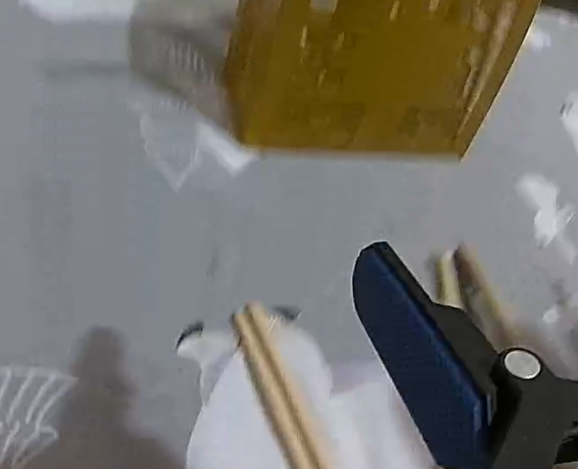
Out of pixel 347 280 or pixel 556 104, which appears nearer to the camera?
pixel 347 280

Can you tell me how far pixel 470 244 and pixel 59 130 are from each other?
0.230m

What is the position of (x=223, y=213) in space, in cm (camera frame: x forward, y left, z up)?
(25.7, 3.1, 1.0)

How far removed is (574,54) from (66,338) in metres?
0.541

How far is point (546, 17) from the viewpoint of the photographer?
53.6 centimetres

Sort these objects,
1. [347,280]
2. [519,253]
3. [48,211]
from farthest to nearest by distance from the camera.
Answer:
[519,253] > [347,280] > [48,211]

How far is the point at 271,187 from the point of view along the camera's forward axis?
0.276 meters

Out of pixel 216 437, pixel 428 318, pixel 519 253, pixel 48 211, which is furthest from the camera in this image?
pixel 519 253

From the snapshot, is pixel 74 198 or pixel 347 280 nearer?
pixel 74 198

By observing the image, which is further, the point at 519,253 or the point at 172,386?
the point at 519,253

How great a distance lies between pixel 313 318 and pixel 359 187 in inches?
3.44

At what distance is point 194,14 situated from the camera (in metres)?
0.347

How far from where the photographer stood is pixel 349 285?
25.4 centimetres

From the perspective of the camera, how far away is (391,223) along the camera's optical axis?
28.5cm

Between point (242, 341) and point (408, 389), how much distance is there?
13.0 cm

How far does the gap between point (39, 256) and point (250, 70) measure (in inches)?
5.58

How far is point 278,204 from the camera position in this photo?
0.271 m

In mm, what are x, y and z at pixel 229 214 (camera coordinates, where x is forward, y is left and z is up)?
(257, 28, 10)

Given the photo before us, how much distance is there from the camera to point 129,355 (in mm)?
201

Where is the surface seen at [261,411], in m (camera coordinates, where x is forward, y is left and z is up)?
(0.205, 0.007, -0.069)

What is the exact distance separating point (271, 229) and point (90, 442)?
129 millimetres

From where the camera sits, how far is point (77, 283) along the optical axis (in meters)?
0.211

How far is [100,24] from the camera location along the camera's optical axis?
0.312m
